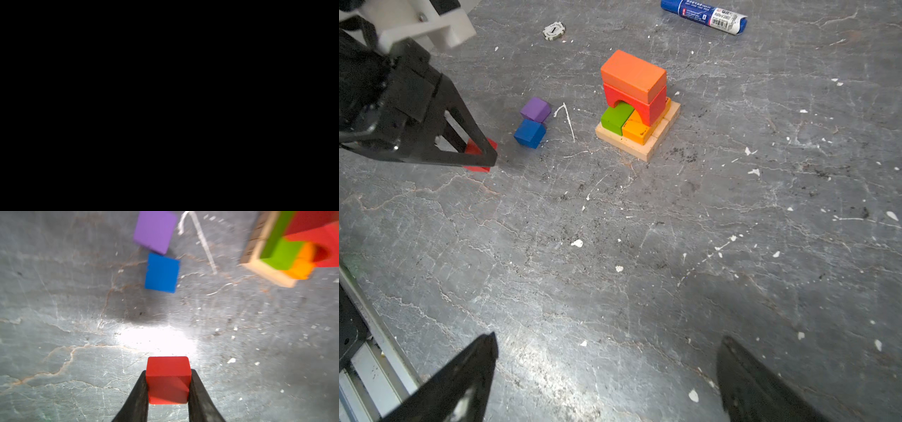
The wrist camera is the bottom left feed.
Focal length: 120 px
Measure the straight-line distance from the grey desk at x=73, y=320 to the purple cube at x=155, y=231. I need it in cm. Answer: 11.2
I want to know how far the blue cube at x=162, y=272 is from the camera. I need it in cm. Answer: 10.8
Find the true width of the blue cube at x=162, y=272. I need it in cm. Answer: 3.0
distance the blue cube at x=162, y=272 and the small red cube at x=167, y=366
I need it in cm. Answer: 7.3
